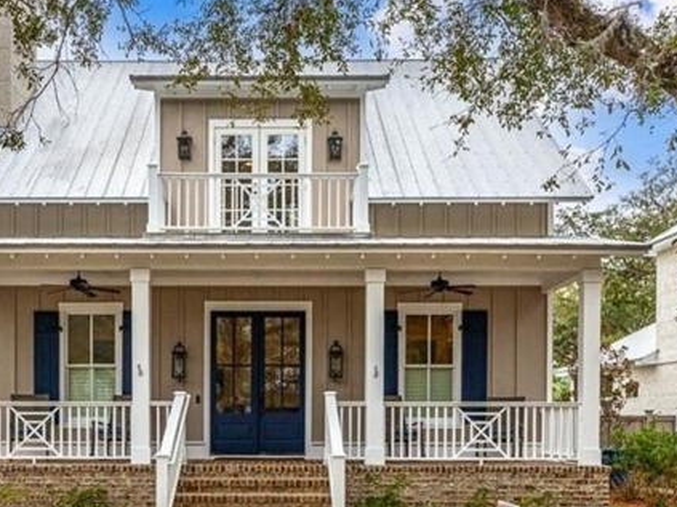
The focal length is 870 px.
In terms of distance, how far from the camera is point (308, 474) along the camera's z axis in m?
10.8

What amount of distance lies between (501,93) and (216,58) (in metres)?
2.59

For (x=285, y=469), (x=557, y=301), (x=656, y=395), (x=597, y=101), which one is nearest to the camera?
(x=597, y=101)

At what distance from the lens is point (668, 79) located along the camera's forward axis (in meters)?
5.68

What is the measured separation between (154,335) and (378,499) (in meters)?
4.12

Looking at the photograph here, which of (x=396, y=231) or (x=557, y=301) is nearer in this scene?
(x=396, y=231)

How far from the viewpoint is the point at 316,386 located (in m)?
12.7

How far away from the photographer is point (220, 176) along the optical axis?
37.3 feet

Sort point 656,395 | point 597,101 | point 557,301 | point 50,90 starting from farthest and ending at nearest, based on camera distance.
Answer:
point 557,301 → point 656,395 → point 50,90 → point 597,101

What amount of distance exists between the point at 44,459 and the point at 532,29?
7.43 m

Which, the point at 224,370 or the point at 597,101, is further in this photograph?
the point at 224,370

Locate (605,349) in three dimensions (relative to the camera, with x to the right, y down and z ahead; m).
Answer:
(5.99, 2.22, 20.82)

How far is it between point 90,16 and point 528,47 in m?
3.55

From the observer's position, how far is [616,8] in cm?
585

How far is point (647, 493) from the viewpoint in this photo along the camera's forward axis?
1462cm

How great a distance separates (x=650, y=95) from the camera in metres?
5.73

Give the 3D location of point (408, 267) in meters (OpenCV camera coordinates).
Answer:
(0.87, 0.19, 11.33)

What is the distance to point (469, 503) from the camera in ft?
34.6

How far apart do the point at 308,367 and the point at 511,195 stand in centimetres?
371

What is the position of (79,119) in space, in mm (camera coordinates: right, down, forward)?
(-4319, -2252, 14122)

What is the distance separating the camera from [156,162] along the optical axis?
1139 cm

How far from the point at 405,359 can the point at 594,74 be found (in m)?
7.01

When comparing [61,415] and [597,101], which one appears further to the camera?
[61,415]
